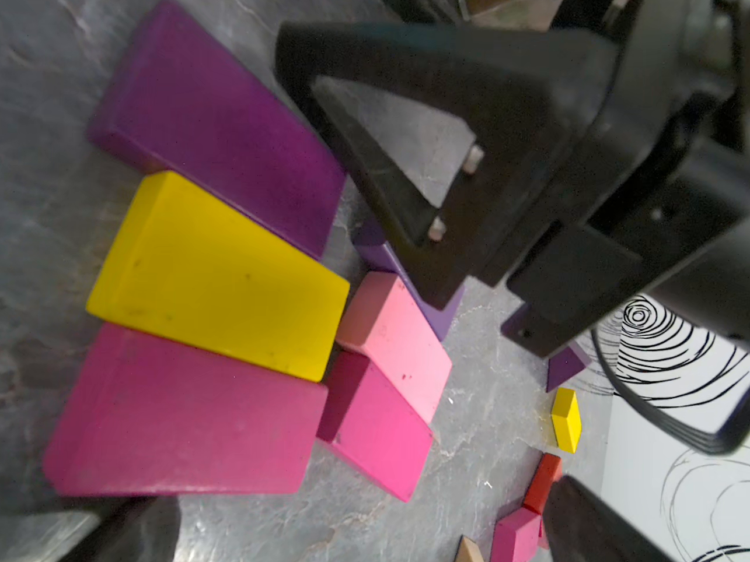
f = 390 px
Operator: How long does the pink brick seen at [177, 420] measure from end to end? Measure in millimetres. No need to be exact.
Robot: Probably 62 millimeters.
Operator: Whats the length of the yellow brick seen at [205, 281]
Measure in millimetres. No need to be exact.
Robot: 61 millimeters.
